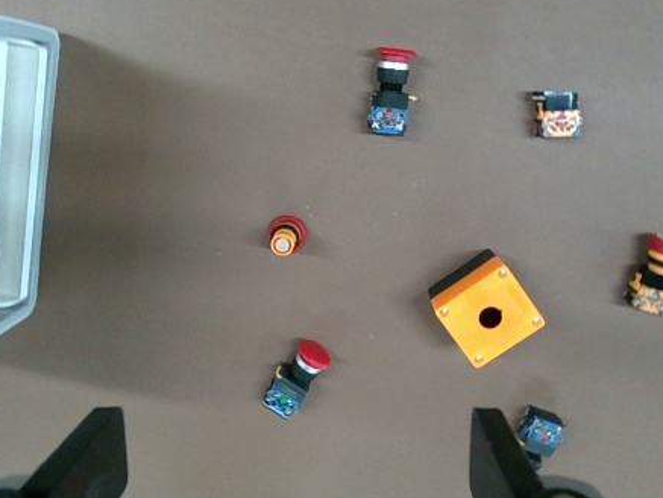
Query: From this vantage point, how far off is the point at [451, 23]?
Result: 53.7 cm
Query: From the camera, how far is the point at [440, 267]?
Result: 59.6 cm
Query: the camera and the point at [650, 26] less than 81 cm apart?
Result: yes
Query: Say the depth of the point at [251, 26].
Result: 54.5 cm
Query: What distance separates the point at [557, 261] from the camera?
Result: 58.9 cm
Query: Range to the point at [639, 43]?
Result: 53.4 cm
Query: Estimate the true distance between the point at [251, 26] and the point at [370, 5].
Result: 11.4 cm
